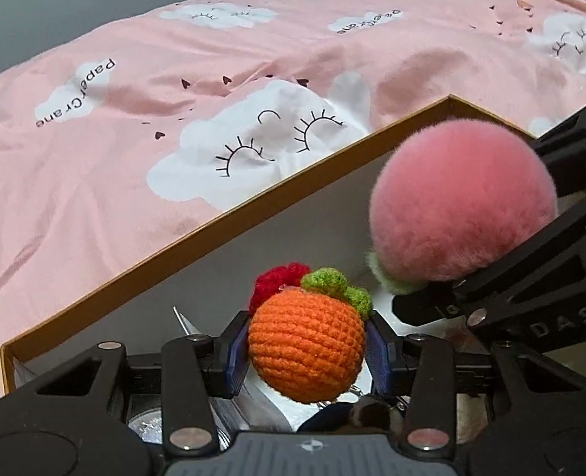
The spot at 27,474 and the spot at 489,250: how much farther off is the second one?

8.4 cm

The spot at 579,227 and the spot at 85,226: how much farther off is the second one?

23.0 cm

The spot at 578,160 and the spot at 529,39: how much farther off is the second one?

35.6 cm

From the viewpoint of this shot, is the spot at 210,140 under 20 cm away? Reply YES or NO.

NO

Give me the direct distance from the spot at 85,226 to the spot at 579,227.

36.0 cm

